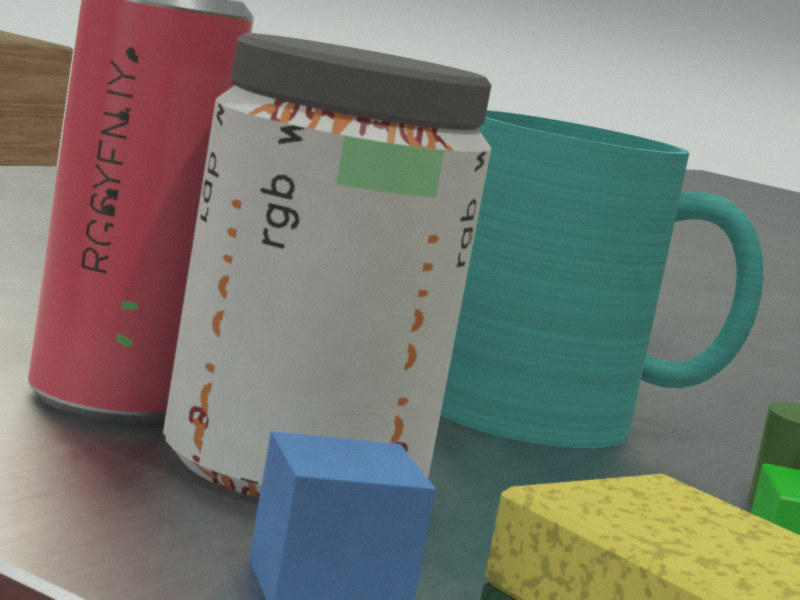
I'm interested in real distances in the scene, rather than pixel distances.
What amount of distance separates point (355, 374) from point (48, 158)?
2.355 metres

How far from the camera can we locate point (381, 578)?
0.389m

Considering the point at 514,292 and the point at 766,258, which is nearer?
the point at 514,292

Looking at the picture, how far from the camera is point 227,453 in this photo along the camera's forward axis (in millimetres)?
459

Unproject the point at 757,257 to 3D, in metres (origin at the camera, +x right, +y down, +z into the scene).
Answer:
(0.130, -0.015, 0.594)

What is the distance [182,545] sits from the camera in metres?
0.417

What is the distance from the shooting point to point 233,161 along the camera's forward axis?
1.486 ft

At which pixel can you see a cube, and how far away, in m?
[340, 520], 0.383 m

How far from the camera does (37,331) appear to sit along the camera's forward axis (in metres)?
0.516

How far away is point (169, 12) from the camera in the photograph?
1.582ft

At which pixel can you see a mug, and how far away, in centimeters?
[580, 282], 56.6 centimeters

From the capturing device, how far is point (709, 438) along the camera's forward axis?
0.630 meters

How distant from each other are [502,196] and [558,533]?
199mm

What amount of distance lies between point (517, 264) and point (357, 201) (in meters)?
0.138

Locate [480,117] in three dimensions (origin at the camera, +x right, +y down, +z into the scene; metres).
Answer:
(0.023, -0.052, 0.464)

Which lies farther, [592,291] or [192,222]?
[592,291]

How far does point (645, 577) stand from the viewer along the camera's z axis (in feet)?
1.218

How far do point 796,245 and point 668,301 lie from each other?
424mm

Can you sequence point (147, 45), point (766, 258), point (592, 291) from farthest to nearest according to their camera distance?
point (766, 258) → point (592, 291) → point (147, 45)
